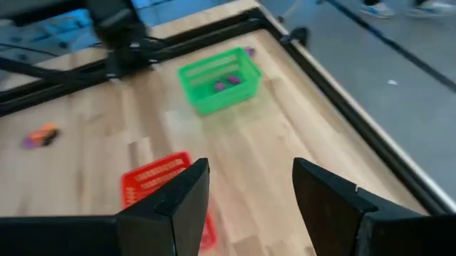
### If the hand keeps moving straight where it points, how far until the fingertips are level with the green basket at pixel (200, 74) (cm)? Roughly is fine. Number only.
43

### The green basket, left of the hand or right of it?
left

